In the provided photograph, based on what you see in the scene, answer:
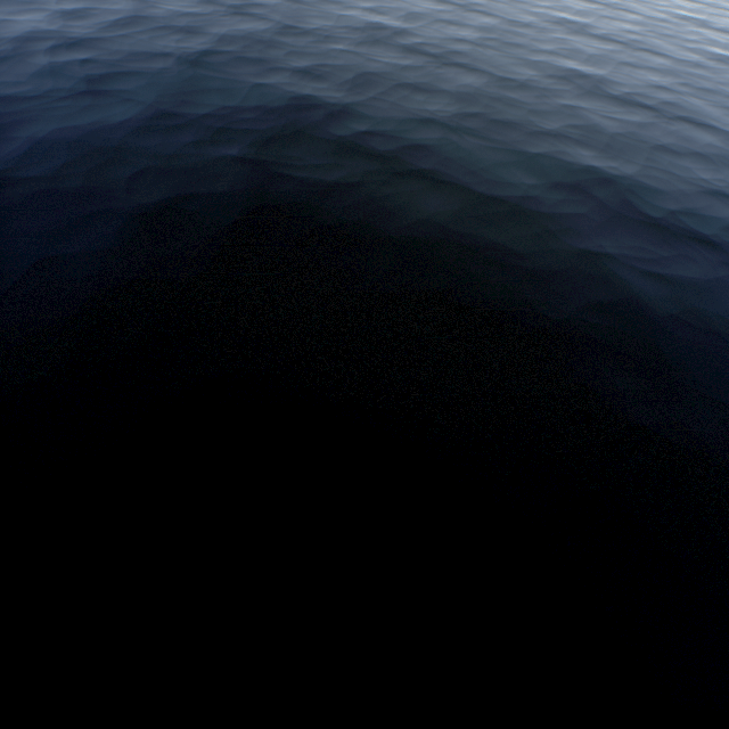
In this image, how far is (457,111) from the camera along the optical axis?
27344 mm

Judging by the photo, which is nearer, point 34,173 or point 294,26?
point 34,173

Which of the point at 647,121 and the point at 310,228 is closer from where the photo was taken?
the point at 310,228

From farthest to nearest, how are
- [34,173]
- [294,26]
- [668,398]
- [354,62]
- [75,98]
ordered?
[294,26] → [354,62] → [75,98] → [34,173] → [668,398]

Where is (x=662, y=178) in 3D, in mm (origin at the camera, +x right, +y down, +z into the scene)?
(20417, -12765, 24984)

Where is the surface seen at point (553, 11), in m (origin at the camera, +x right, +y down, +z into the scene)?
(25.08, -46.91, 48.50)

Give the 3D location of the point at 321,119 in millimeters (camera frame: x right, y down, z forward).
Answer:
(-2825, -16236, 24109)

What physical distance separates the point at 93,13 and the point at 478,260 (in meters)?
38.5

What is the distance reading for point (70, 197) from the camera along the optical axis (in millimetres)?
16984

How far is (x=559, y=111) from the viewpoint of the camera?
29625 mm

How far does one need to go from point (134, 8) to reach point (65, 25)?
270 inches

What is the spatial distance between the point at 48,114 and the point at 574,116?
36341 mm

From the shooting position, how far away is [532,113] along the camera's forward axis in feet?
94.3

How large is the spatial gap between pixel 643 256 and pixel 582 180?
7.26 metres

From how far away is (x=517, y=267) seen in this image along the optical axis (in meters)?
17.9

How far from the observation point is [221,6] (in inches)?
1358

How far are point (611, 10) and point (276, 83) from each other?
5904 cm

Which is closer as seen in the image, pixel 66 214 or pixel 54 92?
pixel 66 214

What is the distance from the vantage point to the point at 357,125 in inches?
950

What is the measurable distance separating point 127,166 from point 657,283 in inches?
1093

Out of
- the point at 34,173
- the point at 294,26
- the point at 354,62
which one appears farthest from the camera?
the point at 294,26

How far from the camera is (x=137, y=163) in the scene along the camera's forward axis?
62.5 feet

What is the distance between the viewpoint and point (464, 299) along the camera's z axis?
16219 mm
